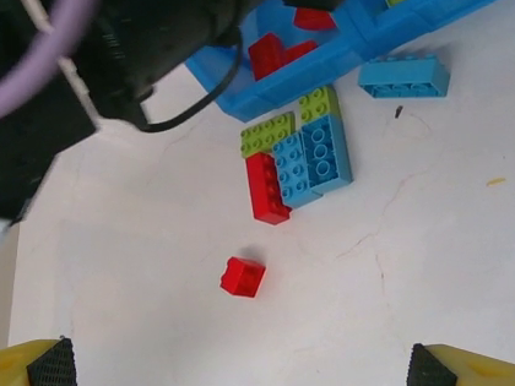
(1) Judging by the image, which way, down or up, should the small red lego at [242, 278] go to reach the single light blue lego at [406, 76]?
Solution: up
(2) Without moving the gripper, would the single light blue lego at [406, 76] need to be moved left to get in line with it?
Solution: Yes
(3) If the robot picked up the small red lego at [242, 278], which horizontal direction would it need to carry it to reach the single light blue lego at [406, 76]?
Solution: right
